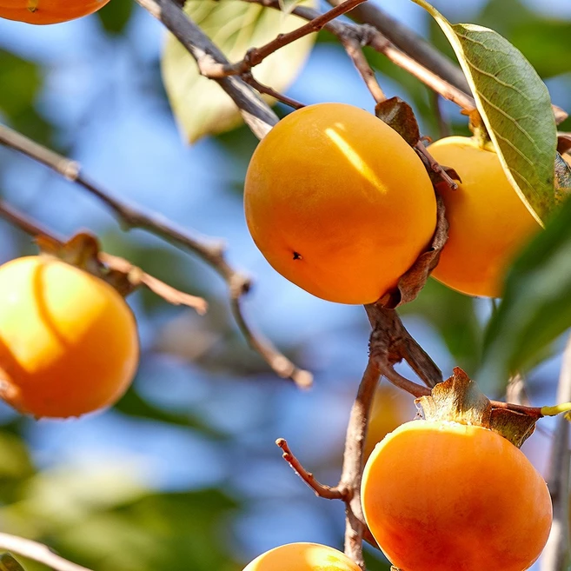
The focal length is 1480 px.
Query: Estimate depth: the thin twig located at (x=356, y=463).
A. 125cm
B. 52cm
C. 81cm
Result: B
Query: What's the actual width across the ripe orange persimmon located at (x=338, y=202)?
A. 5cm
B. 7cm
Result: B
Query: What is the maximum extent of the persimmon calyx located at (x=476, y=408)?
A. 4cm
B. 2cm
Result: A
